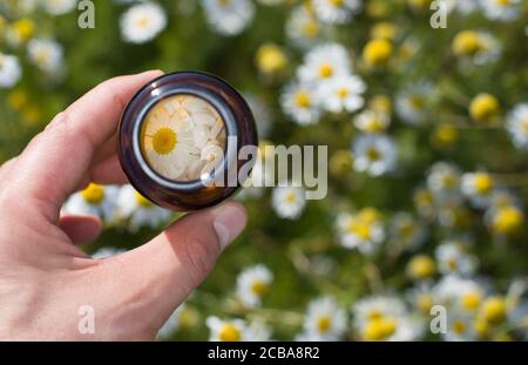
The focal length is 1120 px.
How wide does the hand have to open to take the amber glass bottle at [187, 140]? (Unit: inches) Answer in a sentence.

The estimated width of the amber glass bottle at [187, 140] is 1.8 inches.

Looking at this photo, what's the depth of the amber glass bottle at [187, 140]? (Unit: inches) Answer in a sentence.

Seen from the camera, the amber glass bottle at [187, 140] lies at a depth of 14.3 inches.

